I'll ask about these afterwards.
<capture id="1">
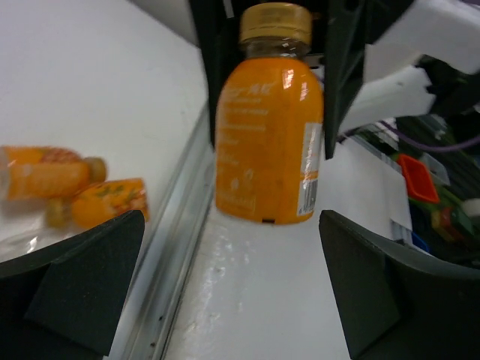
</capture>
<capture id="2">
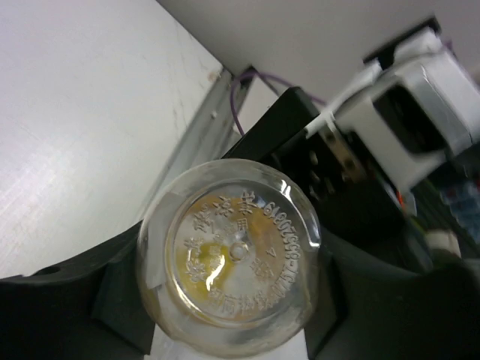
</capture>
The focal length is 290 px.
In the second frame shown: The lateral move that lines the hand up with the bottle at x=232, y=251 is 0.3 cm to the right.
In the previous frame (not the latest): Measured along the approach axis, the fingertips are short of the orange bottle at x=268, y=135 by 3.7 cm.
